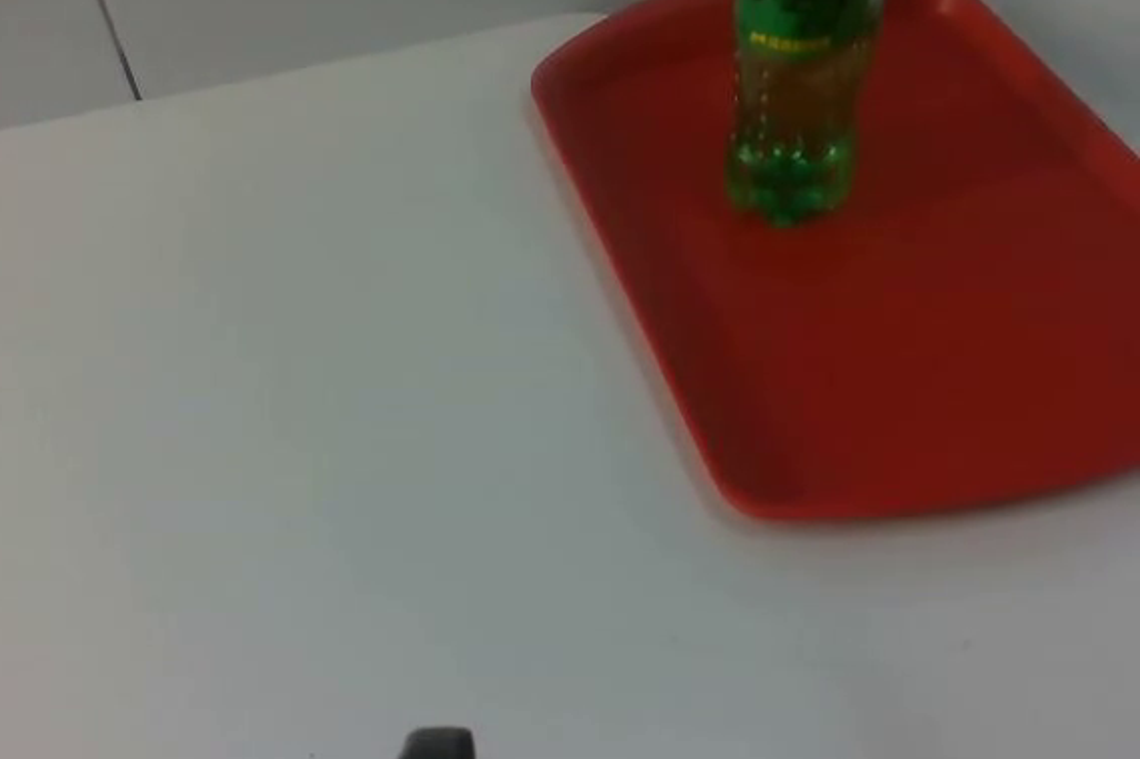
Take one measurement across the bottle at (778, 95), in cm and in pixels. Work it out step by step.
Physical span: about 5.4 cm
Opposite edges: (735, 93), (857, 100)
Span in the image = sqrt((857 - 735)^2 + (100 - 93)^2) = 122 px
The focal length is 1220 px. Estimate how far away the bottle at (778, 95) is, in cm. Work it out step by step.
Depth = focal length * physical span / span in the image = 1220 * 5.4 / 122 = 54.0 cm
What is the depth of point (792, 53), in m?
0.524
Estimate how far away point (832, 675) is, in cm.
44.7
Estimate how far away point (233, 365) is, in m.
0.580
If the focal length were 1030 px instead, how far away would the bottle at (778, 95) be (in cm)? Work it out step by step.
Depth = focal length * physical span / span in the image = 1030 * 5.4 / 122 = 45.6 cm
